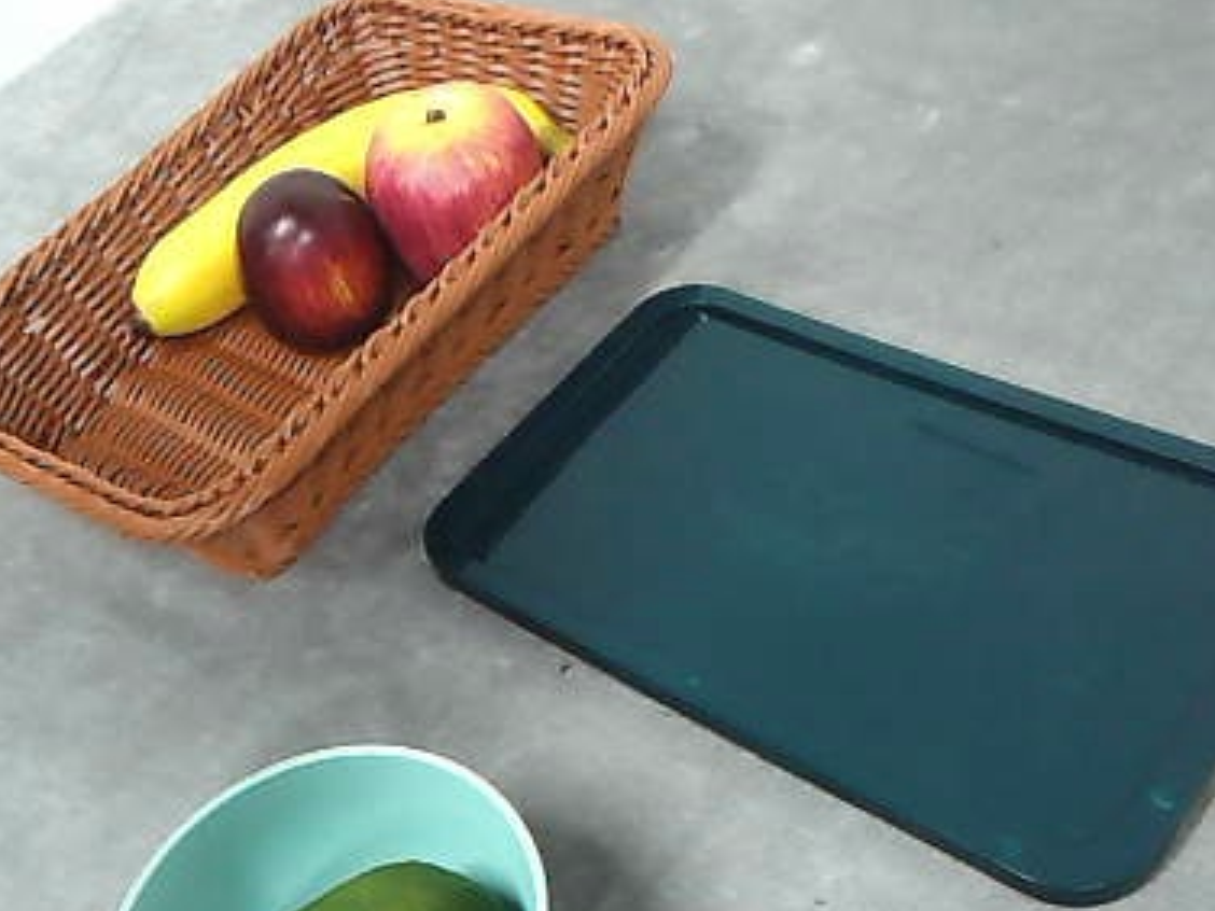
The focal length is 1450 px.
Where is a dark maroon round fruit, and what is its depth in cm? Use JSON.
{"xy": [315, 256], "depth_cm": 55.6}
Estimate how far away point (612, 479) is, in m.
0.519
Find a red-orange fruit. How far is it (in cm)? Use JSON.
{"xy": [457, 166], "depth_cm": 54.8}
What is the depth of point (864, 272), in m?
0.557
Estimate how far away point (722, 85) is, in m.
0.658
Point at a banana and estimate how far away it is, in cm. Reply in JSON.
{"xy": [218, 234], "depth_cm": 59.2}
